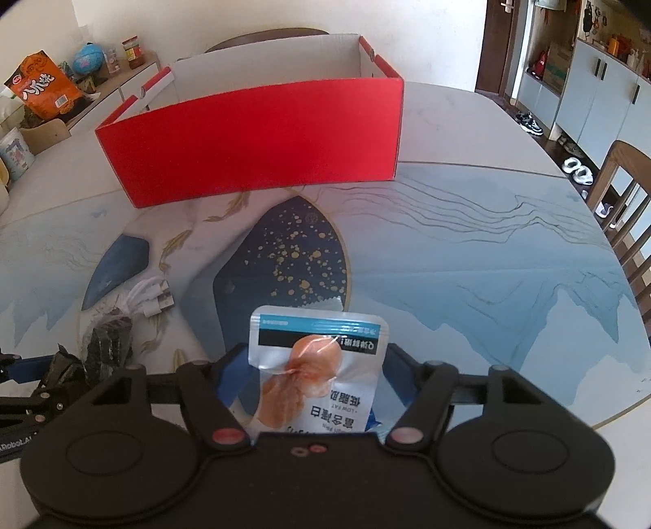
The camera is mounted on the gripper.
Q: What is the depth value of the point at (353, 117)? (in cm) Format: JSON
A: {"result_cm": 22.0}
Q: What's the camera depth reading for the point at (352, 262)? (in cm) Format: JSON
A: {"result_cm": 22.7}
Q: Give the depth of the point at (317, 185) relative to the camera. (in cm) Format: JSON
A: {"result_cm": 28.2}
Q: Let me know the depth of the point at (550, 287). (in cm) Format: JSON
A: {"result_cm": 20.1}
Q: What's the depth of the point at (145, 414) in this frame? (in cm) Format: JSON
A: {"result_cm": 5.7}
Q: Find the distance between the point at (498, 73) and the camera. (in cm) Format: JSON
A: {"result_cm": 203.1}
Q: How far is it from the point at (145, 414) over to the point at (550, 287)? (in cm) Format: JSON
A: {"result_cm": 27.7}
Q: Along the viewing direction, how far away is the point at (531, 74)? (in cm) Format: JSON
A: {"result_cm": 168.6}
